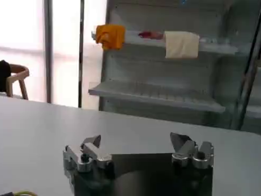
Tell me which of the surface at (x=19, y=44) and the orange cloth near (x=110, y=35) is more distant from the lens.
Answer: the surface at (x=19, y=44)
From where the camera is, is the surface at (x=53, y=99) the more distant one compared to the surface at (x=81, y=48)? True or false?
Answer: true
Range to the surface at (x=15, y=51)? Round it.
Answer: 195 cm
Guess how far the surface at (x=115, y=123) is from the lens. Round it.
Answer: 56 cm
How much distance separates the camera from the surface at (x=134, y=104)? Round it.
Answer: 155 cm
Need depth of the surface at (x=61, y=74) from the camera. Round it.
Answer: 188 cm
